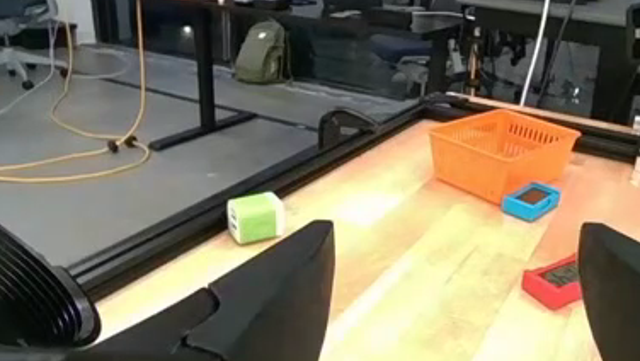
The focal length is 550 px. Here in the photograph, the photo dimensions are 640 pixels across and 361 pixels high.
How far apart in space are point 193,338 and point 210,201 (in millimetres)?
449

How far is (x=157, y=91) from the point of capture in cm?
402.0

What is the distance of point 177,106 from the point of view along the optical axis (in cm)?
372.0

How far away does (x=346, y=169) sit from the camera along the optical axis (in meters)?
0.626

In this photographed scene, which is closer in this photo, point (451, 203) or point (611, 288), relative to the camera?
point (611, 288)

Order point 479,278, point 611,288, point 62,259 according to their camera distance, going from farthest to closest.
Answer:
point 62,259 > point 479,278 > point 611,288

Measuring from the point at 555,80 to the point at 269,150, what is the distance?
2156mm

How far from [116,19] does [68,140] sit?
7.450ft

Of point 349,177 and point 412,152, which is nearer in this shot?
point 349,177

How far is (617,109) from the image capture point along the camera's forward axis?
1.028m

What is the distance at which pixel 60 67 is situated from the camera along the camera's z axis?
4.404 meters

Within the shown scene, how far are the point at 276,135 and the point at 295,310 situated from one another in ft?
10.643

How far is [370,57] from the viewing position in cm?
391.4

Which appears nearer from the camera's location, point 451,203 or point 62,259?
point 451,203

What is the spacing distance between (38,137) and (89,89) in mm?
919

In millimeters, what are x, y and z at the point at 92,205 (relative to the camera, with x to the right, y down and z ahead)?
(-934, 98, 2471)

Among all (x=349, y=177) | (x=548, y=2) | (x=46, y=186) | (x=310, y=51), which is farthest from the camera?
(x=310, y=51)

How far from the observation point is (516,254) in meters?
0.463

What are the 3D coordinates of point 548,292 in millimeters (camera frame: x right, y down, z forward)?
(170, 84, 395)

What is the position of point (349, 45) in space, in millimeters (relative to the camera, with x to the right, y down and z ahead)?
(224, -990, 3996)

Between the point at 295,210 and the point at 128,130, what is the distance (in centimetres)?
296.5

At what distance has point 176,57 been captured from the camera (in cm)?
488.6

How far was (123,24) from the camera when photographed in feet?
16.408
